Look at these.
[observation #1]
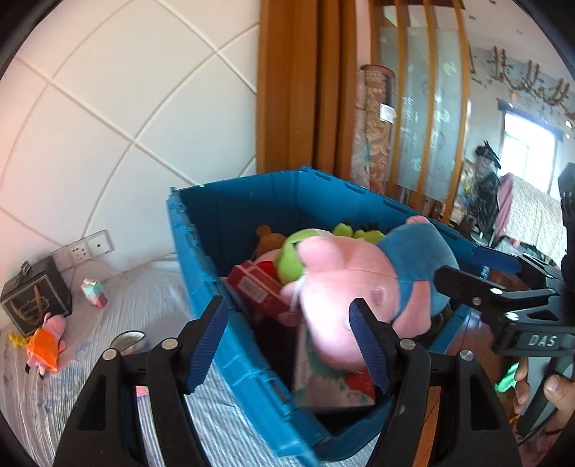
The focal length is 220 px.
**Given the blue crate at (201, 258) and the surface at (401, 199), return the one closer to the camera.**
That would be the blue crate at (201, 258).

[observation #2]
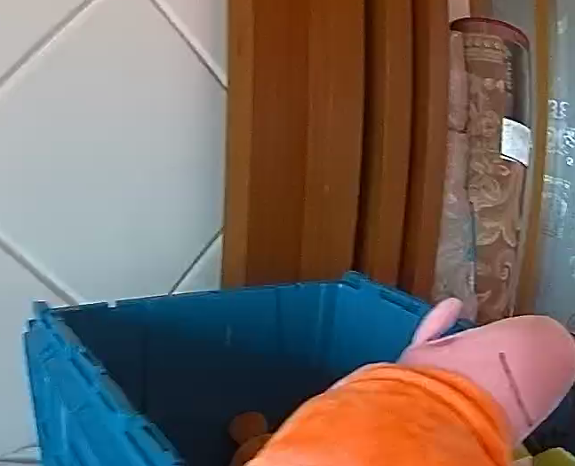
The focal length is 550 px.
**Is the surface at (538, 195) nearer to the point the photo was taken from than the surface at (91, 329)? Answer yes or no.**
No

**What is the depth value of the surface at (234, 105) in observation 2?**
That's 77.8 cm.

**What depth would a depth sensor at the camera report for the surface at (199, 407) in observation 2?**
Roughly 57.2 cm from the viewpoint.

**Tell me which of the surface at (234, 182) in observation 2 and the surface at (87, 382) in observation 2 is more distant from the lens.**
The surface at (234, 182) in observation 2 sits farther back.

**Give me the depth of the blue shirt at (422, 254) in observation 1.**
It's roughly 17.7 cm from the lens.

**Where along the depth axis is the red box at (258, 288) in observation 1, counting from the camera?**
Estimated at 22.9 cm.

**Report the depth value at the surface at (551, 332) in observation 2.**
The camera is 24.4 cm from the surface at (551, 332) in observation 2.

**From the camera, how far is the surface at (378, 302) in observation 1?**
16.0 cm, roughly.

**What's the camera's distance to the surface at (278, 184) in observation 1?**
About 61.3 cm from the camera.

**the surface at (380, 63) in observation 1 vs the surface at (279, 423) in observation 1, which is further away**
The surface at (380, 63) in observation 1 is further away.

